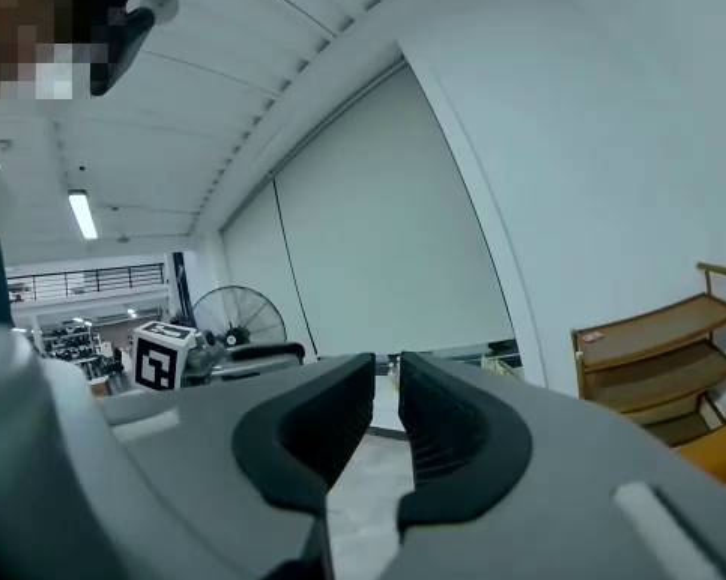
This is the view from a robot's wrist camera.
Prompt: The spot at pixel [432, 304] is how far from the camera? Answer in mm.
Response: It's 1374 mm away.

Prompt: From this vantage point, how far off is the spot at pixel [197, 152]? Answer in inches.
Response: I'd say 74.7 in.

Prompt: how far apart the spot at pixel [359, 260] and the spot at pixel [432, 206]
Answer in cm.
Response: That's roughly 66.4 cm.

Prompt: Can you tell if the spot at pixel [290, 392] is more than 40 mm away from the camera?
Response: yes

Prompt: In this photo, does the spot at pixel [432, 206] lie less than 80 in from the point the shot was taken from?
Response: yes

